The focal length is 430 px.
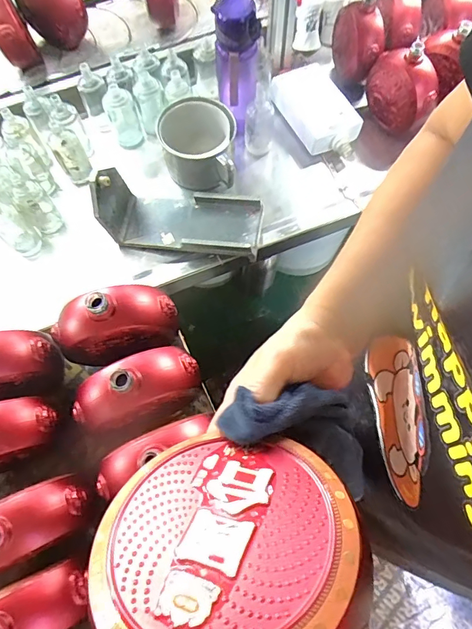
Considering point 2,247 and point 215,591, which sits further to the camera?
point 2,247

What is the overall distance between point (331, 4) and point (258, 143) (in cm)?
36.2

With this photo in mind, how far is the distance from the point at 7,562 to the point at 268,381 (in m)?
0.32

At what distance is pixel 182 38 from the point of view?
92.0 cm

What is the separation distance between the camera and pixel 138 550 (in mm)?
205

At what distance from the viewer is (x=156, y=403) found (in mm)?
440

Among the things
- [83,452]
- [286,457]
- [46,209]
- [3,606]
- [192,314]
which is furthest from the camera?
[192,314]

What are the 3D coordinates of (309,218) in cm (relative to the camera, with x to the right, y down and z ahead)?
(13.2, -17.3, 76.5)

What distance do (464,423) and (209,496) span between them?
0.446 feet

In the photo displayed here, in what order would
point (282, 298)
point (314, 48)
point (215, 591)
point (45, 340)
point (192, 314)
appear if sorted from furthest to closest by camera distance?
point (282, 298)
point (192, 314)
point (314, 48)
point (45, 340)
point (215, 591)

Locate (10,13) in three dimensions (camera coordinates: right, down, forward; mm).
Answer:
(-424, -567, 801)

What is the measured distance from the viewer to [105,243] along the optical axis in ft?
2.49

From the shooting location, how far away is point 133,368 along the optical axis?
0.44m

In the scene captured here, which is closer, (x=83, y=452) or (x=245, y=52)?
(x=83, y=452)

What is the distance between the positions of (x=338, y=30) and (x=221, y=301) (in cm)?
73.6

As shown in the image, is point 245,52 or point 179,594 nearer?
point 179,594

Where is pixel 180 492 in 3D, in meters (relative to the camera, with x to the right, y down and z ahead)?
(-0.030, 0.096, 0.230)

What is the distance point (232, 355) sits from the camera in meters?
1.38

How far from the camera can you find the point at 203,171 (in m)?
0.77

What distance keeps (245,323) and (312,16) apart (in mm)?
817

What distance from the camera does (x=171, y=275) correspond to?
741 millimetres

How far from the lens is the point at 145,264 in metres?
0.76

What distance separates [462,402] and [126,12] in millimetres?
1056
